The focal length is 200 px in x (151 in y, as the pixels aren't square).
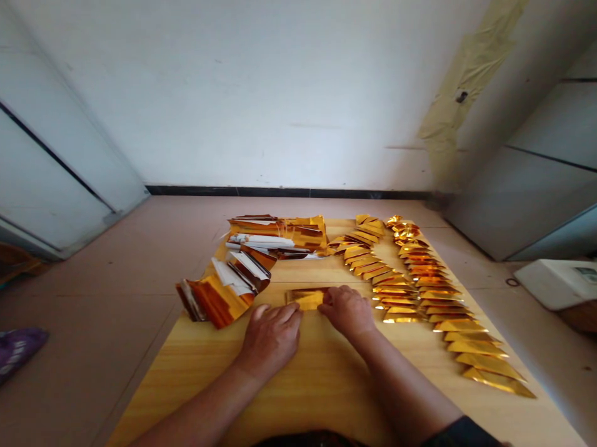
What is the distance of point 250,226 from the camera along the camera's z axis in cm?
57.4

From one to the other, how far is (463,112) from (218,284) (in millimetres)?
1693

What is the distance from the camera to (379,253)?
510mm

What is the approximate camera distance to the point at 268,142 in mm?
1384

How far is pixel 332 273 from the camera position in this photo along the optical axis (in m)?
0.464

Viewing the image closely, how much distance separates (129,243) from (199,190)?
0.679 m

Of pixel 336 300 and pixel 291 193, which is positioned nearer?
pixel 336 300

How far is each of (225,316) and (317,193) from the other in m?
1.515

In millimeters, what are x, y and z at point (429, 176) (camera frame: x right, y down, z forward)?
(1111, -524, 1551)

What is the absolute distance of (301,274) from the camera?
46.8 cm

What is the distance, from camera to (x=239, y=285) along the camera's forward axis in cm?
38.3

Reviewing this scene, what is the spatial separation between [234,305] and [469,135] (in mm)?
1730

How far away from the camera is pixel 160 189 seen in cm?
173.5

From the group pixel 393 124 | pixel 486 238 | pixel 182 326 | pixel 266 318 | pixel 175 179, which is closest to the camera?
pixel 266 318

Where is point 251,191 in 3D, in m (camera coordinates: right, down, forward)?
(-0.393, -0.360, 1.714)

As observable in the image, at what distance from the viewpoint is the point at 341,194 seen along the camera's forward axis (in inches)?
70.83

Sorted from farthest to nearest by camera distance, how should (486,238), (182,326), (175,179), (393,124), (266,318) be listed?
(175,179)
(393,124)
(486,238)
(182,326)
(266,318)

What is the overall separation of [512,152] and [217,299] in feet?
5.074

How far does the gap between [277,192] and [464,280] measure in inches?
60.01

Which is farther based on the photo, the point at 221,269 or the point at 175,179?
the point at 175,179

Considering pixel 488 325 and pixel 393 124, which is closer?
pixel 488 325

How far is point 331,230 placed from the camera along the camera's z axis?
601 mm

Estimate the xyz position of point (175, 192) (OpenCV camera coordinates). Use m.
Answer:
(-1.023, -0.355, 1.765)
